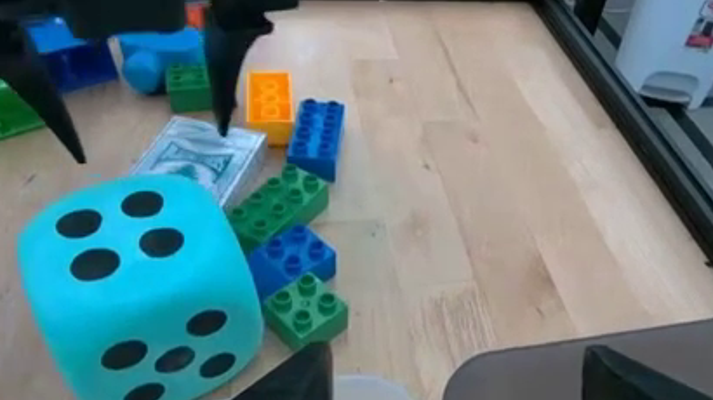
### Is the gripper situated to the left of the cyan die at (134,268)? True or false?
false

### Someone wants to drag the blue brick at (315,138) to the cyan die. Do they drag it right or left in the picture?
left

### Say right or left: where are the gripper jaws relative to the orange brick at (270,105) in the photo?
right

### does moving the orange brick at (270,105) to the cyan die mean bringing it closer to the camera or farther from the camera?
closer

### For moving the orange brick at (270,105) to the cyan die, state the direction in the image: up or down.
down

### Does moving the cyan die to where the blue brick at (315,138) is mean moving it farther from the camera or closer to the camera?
farther

